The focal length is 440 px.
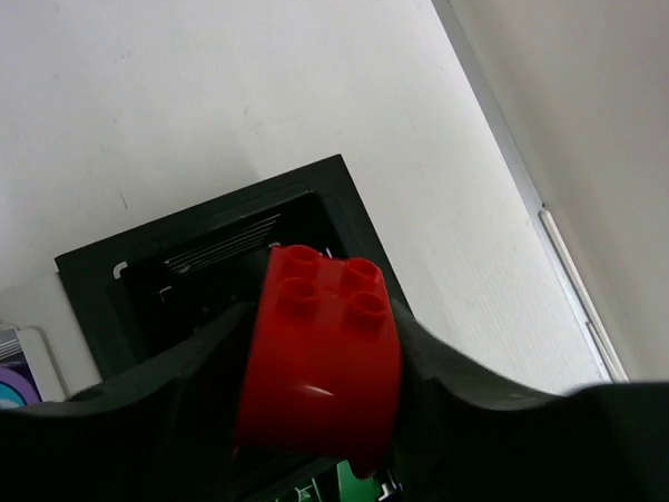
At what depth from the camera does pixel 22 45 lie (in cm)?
26.8

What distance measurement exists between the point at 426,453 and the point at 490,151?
311 millimetres

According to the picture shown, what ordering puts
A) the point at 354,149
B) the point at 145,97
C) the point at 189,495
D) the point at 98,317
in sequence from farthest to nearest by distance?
the point at 354,149 > the point at 145,97 > the point at 98,317 > the point at 189,495

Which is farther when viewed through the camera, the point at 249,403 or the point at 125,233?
the point at 125,233

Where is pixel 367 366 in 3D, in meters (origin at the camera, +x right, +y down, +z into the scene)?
(0.008, 0.026, 0.099)

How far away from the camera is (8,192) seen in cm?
25.3

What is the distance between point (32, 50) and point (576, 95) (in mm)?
363

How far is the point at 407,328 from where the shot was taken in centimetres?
11.2

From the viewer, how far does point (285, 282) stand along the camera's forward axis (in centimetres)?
11.4

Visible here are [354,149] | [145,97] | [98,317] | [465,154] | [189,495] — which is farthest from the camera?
[465,154]

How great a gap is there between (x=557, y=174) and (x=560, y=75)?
3.08 inches

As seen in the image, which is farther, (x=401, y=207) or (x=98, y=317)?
(x=401, y=207)

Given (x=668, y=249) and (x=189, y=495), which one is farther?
(x=668, y=249)

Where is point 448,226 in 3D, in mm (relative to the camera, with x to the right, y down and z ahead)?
(84, -18, 326)

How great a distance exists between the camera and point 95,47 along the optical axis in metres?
0.279

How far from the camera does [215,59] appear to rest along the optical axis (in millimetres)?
298

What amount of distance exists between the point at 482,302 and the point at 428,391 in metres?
0.265

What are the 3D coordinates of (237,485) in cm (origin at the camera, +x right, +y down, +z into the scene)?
(-3.2, 7.7, 14.3)

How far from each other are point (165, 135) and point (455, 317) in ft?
0.768

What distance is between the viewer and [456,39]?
357 millimetres

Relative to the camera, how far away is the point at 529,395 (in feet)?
0.224

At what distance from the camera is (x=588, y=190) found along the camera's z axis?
1.108 feet

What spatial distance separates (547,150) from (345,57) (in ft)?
0.585
